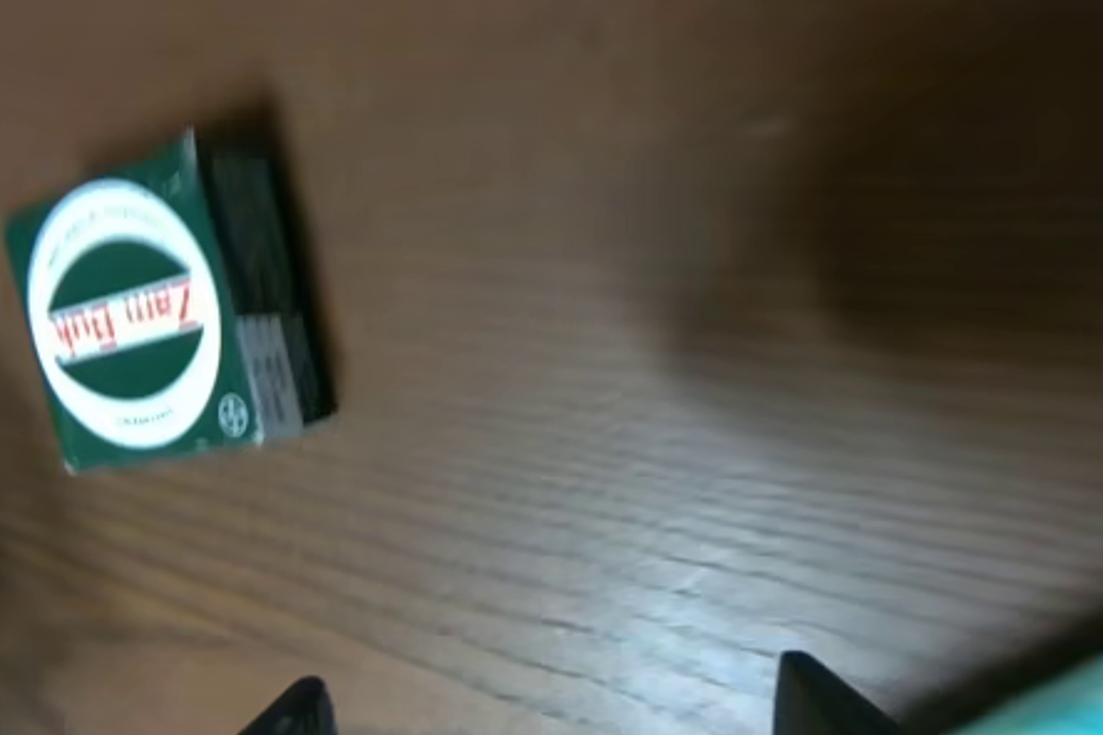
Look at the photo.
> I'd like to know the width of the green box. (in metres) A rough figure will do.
0.07
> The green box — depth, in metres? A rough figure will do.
0.17
